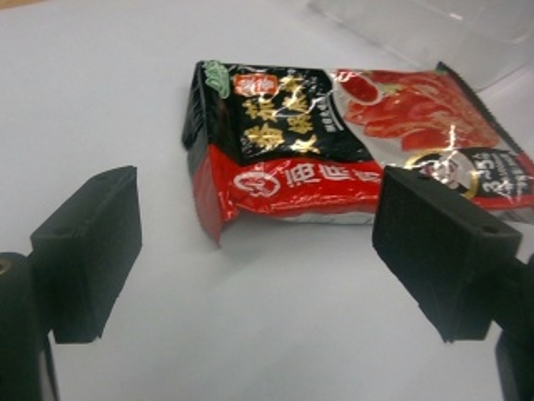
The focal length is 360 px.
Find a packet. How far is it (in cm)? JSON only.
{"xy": [296, 134], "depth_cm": 23.7}
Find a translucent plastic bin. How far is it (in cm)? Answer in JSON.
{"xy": [481, 35], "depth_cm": 28.2}
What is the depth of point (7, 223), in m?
0.20
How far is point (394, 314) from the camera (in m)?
0.18
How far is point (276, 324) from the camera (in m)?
0.17
